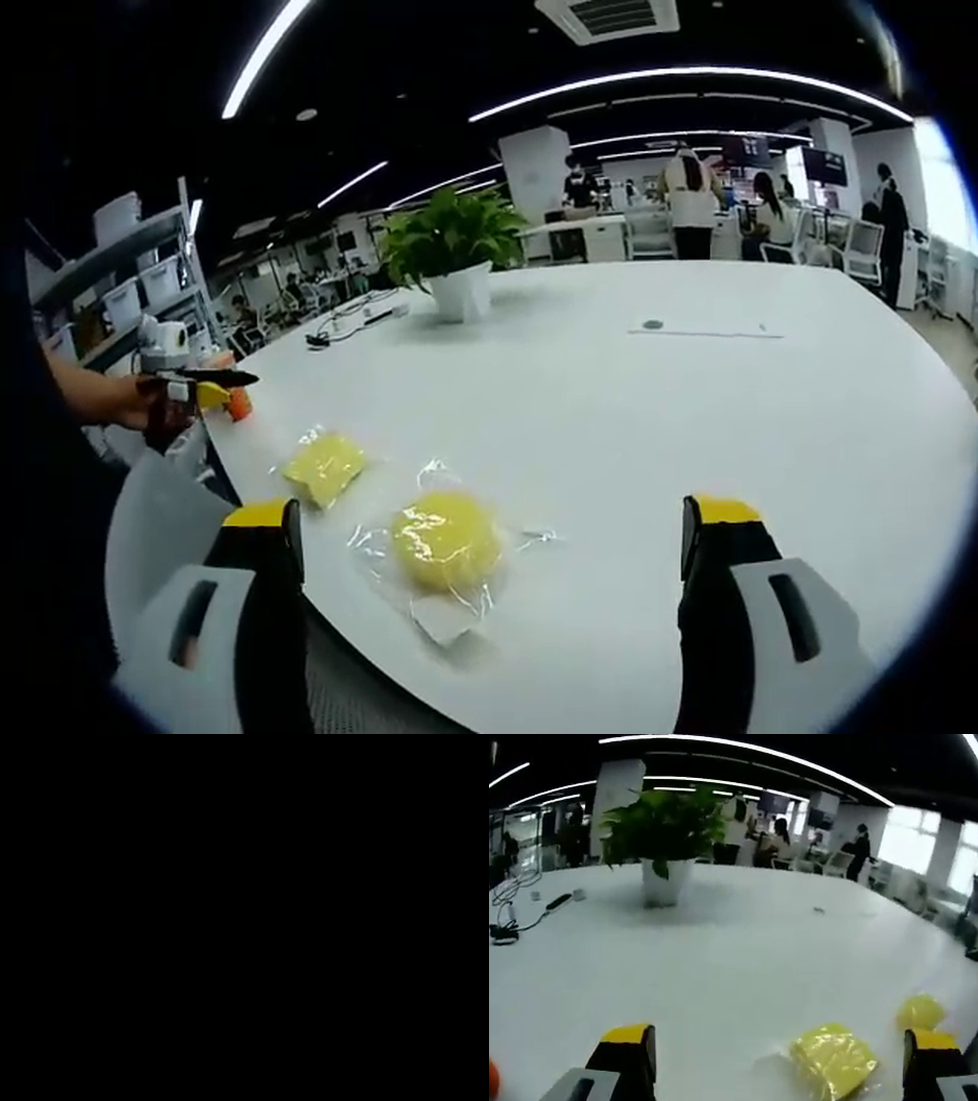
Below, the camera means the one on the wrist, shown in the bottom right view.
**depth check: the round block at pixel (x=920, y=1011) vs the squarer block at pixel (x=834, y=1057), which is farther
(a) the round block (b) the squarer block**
(a)

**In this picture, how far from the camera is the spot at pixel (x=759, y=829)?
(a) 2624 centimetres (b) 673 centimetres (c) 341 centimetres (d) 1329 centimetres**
(c)

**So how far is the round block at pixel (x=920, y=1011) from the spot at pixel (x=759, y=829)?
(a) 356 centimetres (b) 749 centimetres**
(a)

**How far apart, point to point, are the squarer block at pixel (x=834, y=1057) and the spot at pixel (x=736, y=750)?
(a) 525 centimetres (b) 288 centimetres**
(a)

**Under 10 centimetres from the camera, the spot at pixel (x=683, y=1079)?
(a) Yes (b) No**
(b)

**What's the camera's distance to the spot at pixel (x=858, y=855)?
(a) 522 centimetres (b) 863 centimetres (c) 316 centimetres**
(c)

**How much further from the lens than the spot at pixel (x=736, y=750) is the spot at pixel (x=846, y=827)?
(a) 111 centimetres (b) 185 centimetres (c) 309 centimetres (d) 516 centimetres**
(b)

